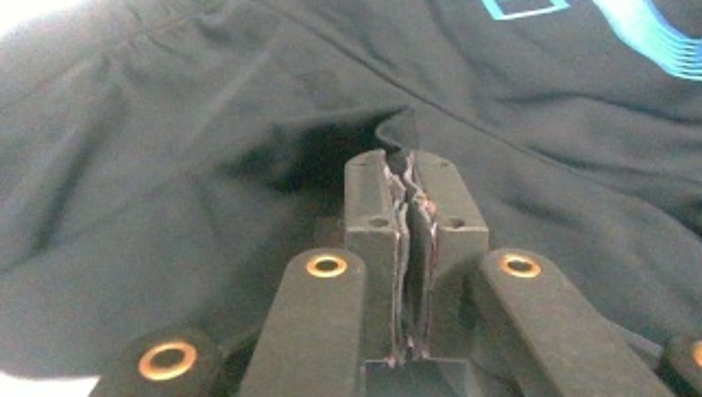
Where along the depth axis is the point at column 639, row 145, counting from the camera? Give it in centimeters. -> 19.4 centimeters
What depth would a depth sensor at the camera report for the point at column 591, row 169? Give it in centimeters. -> 18.3 centimeters
Compute the depth of the point at column 282, row 197 in camera coordinates. Give it in centimeters. -> 16.7 centimeters
How far does the point at column 661, row 208 lie from the point of view of this shot? Give it in centimeters. -> 17.7 centimeters
Find the depth of the point at column 182, row 293. Give it in centimeters. -> 15.0 centimeters
Check whether the distance from the camera to the point at column 546, row 25 is below 15 centimeters. Yes or no? -> No
